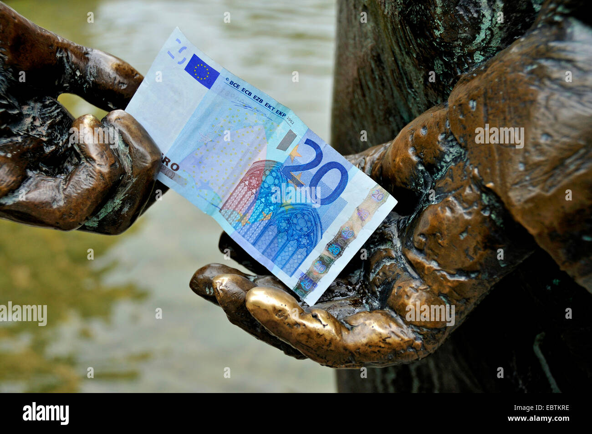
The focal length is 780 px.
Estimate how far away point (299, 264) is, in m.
0.351
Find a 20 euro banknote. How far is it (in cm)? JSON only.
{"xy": [256, 170], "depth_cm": 37.0}
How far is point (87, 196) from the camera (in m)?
0.329
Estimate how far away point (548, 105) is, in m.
0.285
